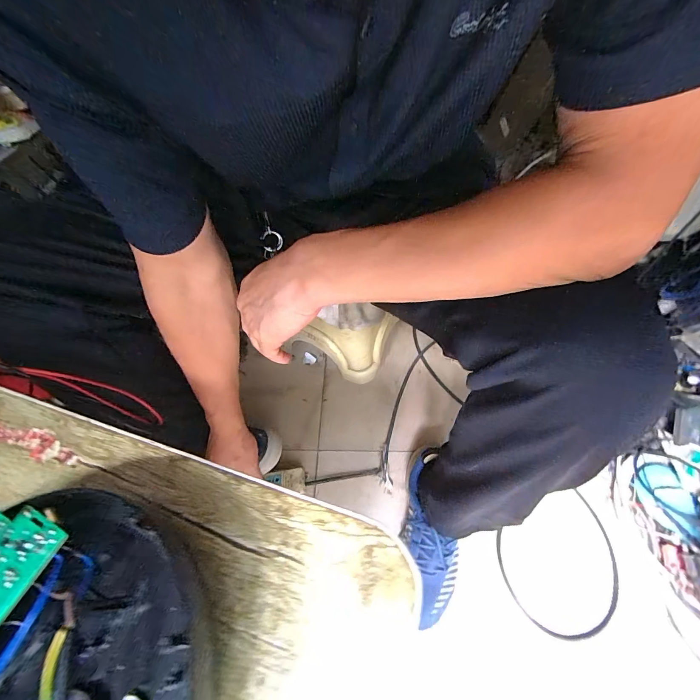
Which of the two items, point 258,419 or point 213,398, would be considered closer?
point 213,398

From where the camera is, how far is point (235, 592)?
206mm

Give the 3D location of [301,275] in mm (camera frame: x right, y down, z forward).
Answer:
(-40, -63, 271)

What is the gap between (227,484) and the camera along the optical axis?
0.782ft

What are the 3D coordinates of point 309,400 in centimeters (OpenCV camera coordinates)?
(-9.7, 12.2, 77.9)

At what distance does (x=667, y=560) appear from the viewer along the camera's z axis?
21.90 inches

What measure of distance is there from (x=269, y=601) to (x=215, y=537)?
0.05m

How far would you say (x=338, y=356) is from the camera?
72.7 centimetres

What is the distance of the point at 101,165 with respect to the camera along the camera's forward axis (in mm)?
253

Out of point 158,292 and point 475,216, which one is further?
point 158,292

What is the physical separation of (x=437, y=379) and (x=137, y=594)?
2.214 feet

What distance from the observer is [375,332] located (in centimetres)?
70.6

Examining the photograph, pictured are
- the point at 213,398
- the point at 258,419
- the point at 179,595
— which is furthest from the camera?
the point at 258,419

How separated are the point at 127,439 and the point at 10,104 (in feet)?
2.15

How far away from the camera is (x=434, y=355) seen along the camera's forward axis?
0.80 metres

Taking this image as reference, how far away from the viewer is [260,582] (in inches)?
8.20

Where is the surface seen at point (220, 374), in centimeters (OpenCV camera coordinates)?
(-17.2, 3.3, 43.1)

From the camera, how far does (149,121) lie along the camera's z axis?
0.26 m

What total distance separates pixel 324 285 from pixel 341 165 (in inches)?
4.39

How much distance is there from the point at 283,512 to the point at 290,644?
0.234ft

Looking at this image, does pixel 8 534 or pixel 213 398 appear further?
pixel 213 398

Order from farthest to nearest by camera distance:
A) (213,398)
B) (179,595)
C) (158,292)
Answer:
(213,398), (158,292), (179,595)

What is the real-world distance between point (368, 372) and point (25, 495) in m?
0.59
